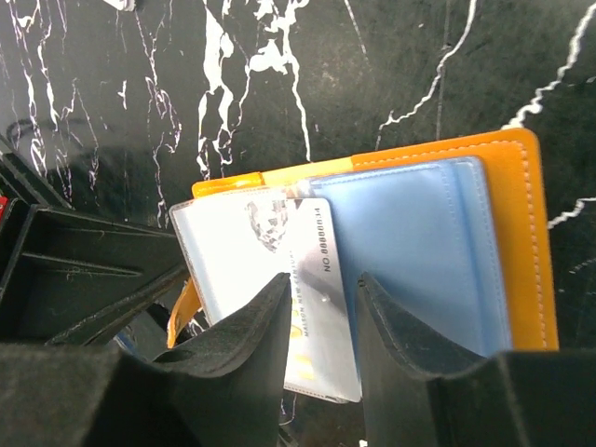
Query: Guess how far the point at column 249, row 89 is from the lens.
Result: 166 millimeters.
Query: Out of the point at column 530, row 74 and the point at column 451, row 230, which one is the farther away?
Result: The point at column 451, row 230.
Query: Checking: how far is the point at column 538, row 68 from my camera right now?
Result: 97 millimeters.
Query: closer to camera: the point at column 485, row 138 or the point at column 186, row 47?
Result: The point at column 485, row 138.
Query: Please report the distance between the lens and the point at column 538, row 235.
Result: 107 millimeters.
